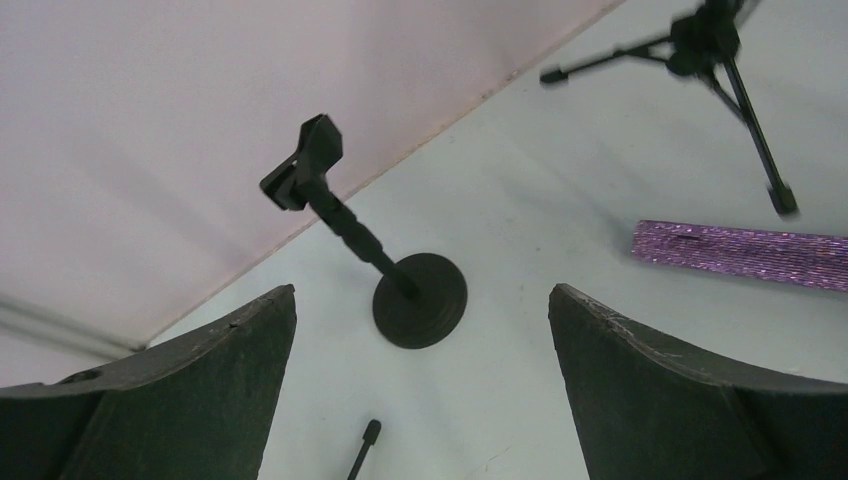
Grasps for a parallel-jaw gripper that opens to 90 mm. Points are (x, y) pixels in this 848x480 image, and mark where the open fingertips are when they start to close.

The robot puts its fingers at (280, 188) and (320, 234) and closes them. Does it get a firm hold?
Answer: Yes

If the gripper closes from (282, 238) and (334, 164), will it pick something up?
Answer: No

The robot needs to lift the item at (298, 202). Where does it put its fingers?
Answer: [[272, 212], [349, 186]]

